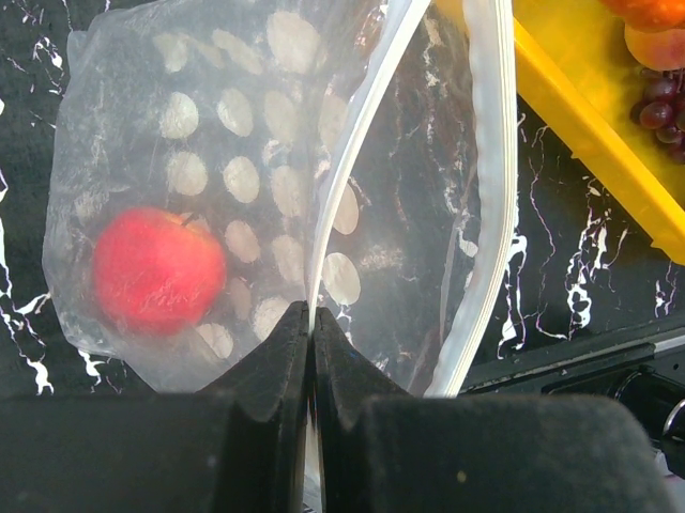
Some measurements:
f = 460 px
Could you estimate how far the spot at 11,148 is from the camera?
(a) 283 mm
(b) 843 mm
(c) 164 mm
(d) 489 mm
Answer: a
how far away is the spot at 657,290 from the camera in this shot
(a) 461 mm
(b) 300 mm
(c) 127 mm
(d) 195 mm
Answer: a
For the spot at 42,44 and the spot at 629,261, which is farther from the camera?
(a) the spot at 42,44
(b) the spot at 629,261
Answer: b
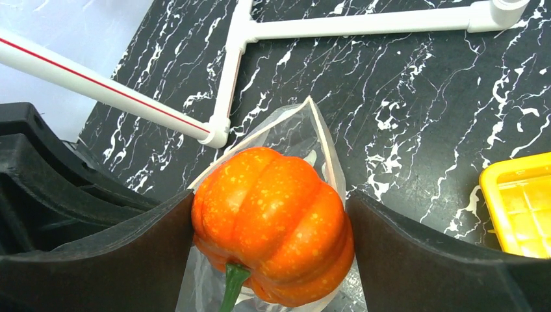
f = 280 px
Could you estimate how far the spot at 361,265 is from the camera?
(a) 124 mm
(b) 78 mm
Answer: a
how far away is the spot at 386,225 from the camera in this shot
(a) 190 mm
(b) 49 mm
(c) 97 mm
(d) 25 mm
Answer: c
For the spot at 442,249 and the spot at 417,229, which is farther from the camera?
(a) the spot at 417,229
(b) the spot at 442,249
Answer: a
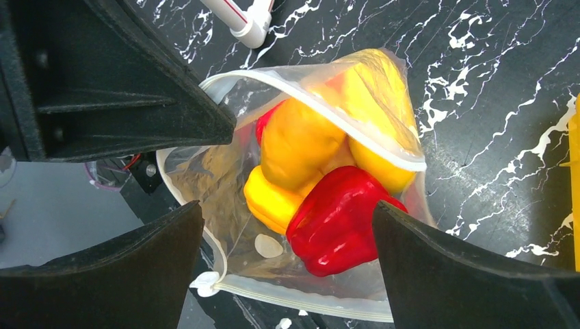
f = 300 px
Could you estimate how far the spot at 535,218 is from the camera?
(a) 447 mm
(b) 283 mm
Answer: b
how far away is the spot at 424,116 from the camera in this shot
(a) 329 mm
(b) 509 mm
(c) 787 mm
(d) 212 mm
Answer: a
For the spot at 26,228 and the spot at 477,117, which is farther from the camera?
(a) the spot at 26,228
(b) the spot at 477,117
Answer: a
